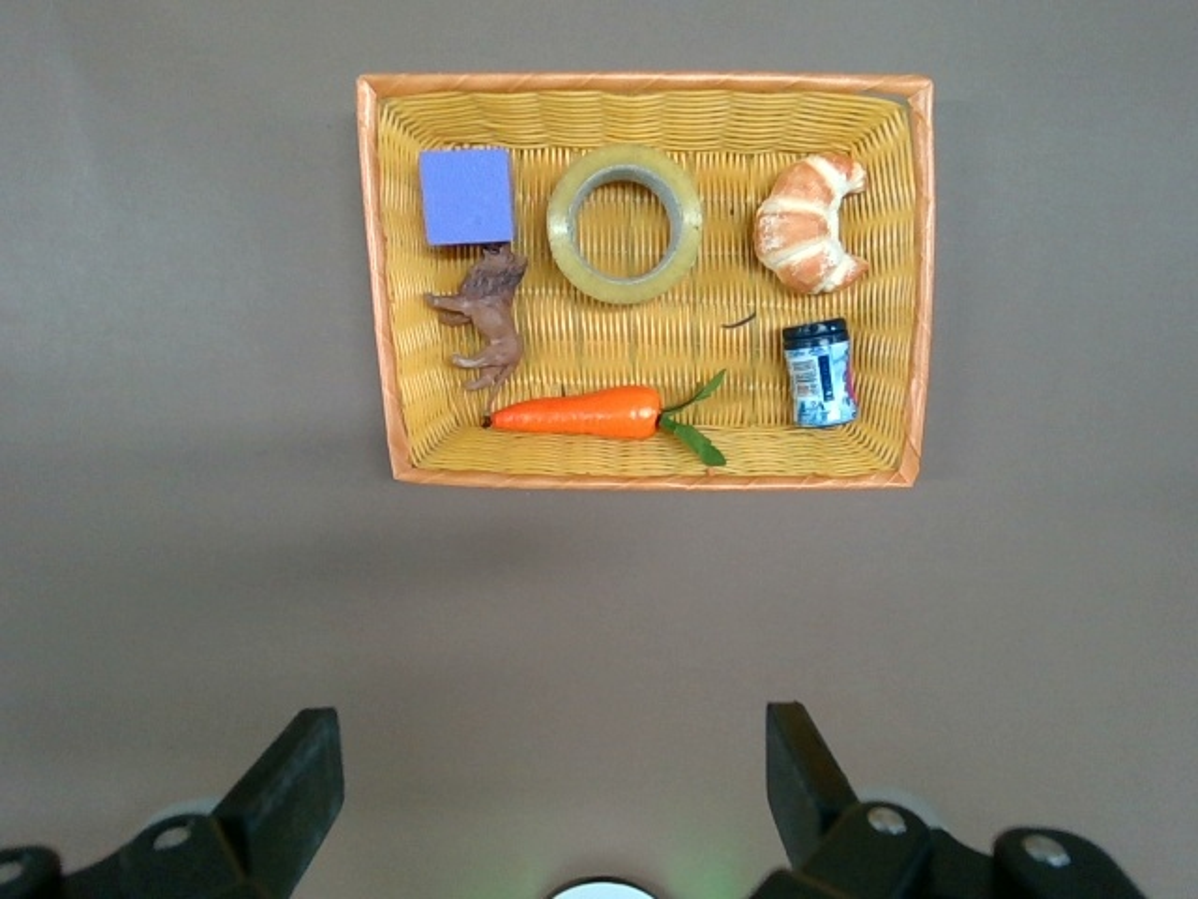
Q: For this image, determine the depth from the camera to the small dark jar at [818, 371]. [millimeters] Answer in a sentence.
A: In camera coordinates, the small dark jar at [818, 371] has a depth of 530 mm.
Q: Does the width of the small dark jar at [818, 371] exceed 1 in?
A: Yes.
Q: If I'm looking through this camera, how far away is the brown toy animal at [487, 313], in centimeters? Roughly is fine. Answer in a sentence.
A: Relative to the camera, the brown toy animal at [487, 313] sits at a depth of 54 cm.
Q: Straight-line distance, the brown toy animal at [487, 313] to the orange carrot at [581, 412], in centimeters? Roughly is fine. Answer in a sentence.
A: A string stretched from the brown toy animal at [487, 313] to the orange carrot at [581, 412] would measure 10 cm.
